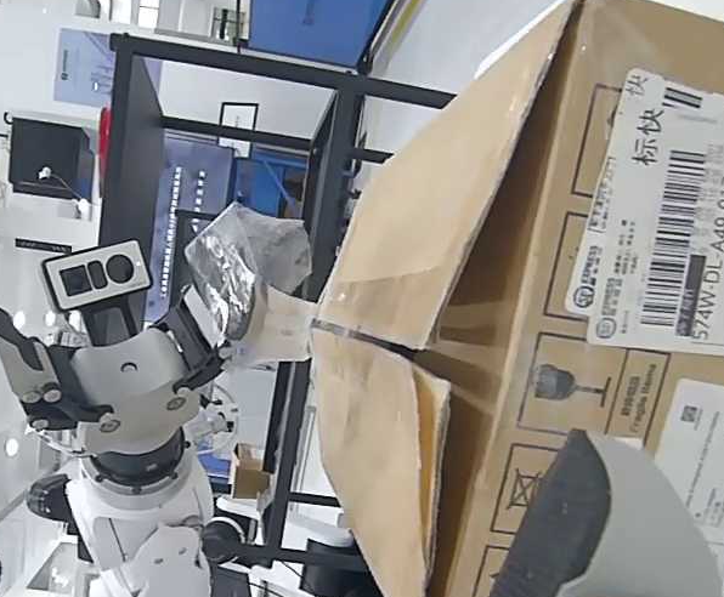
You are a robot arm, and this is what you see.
- How far off is pixel (480, 376) from pixel (590, 387)? (Unit: mm)
- 37 millimeters
- How far off is pixel (97, 456) from pixel (632, 551)? (Unit: mm)
- 324 millimeters
- How far off is pixel (572, 84) from pixel (655, 592)? (Unit: mm)
- 166 millimeters
- Pixel (632, 551) vs pixel (572, 84): is the first one farther from the camera? Write 1 for yes and 0 for no.
- 0
- Depth of pixel (97, 456) from the viewer? (Unit: mm)
- 329 millimeters
